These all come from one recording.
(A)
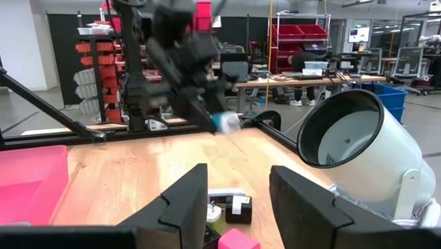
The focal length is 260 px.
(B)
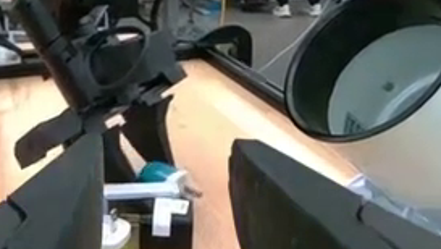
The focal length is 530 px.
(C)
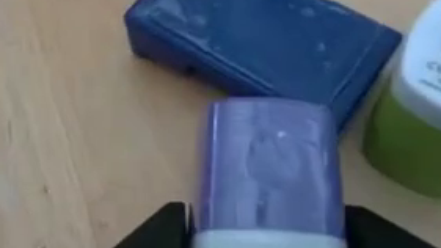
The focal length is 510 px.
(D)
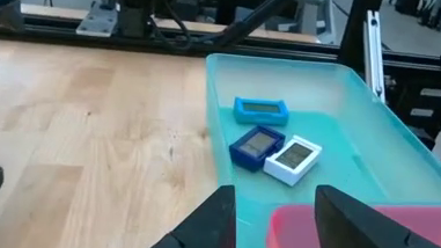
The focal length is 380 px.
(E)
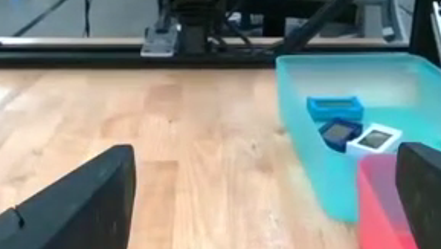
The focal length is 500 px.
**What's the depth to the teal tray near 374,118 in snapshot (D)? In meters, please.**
0.405 metres

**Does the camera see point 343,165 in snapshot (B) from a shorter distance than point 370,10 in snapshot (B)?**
no

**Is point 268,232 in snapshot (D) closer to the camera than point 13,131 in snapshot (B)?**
yes

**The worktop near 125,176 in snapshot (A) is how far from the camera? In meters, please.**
0.513 metres

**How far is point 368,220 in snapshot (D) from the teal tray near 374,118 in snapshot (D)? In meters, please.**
0.356 metres

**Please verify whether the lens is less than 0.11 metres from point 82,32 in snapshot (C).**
no

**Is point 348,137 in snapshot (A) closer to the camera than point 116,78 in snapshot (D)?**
yes

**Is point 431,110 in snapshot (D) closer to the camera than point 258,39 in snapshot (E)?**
yes

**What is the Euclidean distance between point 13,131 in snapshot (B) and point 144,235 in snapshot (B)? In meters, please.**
0.250 metres

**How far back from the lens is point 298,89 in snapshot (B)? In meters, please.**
0.353 metres

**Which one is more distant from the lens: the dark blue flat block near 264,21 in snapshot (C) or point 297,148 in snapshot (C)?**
the dark blue flat block near 264,21 in snapshot (C)

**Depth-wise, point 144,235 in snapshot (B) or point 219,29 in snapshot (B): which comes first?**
point 144,235 in snapshot (B)

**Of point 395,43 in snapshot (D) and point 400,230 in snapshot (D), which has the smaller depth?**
point 400,230 in snapshot (D)

